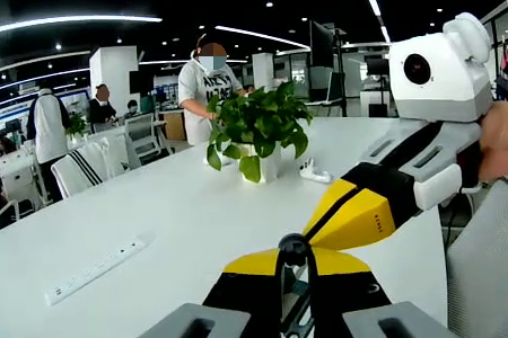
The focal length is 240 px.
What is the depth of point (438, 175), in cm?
11.4
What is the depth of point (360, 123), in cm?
149.8
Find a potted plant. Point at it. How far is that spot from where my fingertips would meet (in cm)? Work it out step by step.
Where the fingertips would meet: at (297, 258), depth: about 11.6 cm
Potted plant: at (257, 124), depth: about 66.0 cm
Forward = object depth - fingertip depth = 66.0 - 11.6 = 54.4 cm
Right of the fingertips: about -9.6 cm
Down from the fingertips: about -12.1 cm
Total distance = sqrt(forward^2 + right^2 + down^2) = sqrt(54.4^2 + (-9.6)^2 + (-12.1)^2) = 56.6 cm
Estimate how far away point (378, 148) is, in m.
0.170
